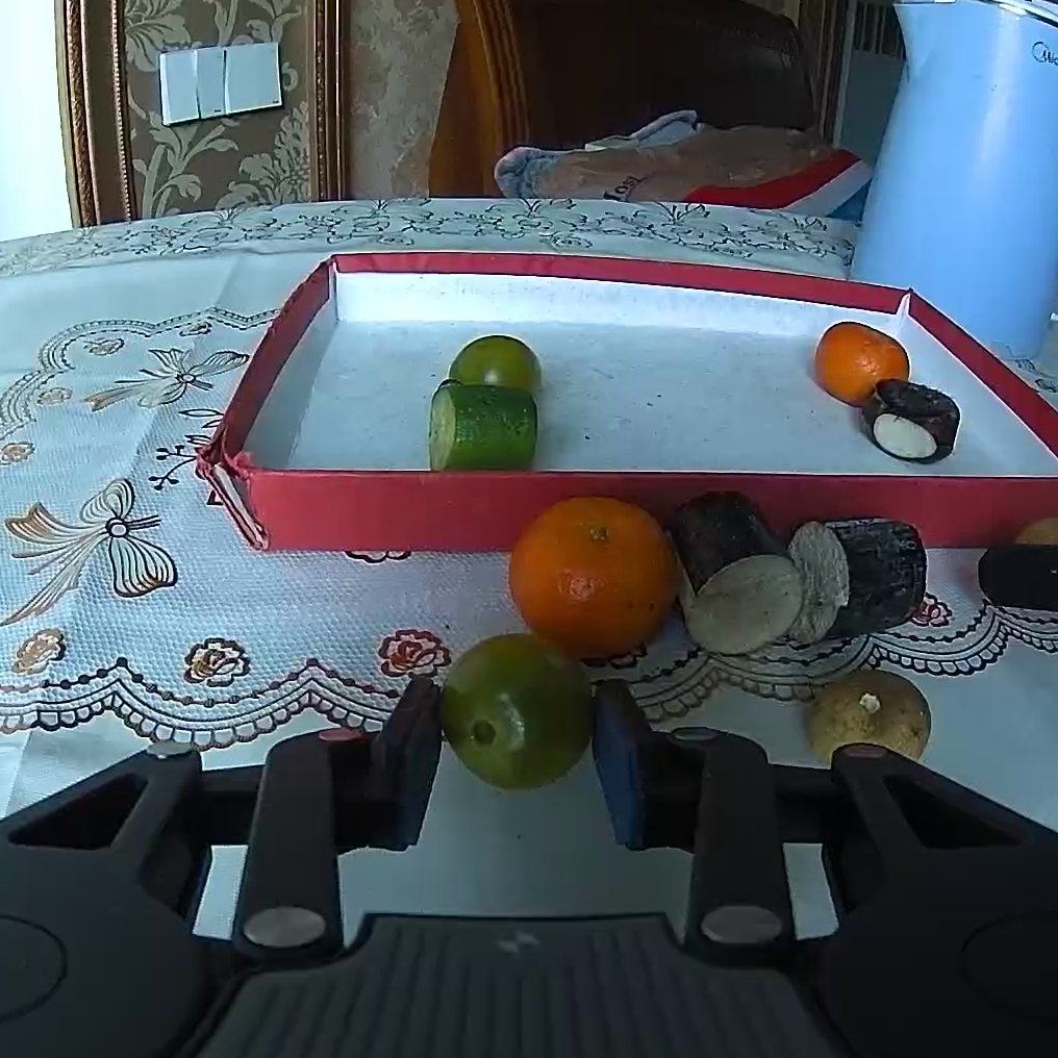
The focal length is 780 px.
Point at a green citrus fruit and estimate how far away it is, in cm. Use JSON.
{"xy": [517, 711], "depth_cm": 14.0}
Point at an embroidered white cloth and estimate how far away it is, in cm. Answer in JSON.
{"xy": [4, 496], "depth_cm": 24.5}
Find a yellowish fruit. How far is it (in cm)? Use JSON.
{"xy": [868, 716], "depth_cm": 16.1}
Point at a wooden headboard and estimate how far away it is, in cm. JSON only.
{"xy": [608, 58], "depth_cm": 133.7}
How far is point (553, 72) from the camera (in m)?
1.203
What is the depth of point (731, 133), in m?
1.564
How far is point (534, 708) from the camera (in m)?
0.141
